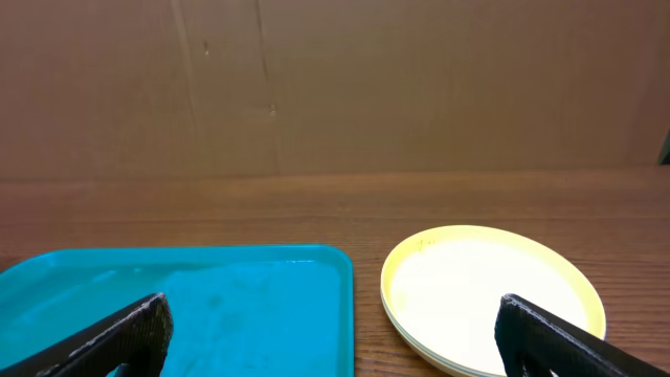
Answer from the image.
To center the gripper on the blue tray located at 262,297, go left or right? left
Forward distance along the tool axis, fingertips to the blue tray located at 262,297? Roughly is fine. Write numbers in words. one hundred ninety-eight millimetres
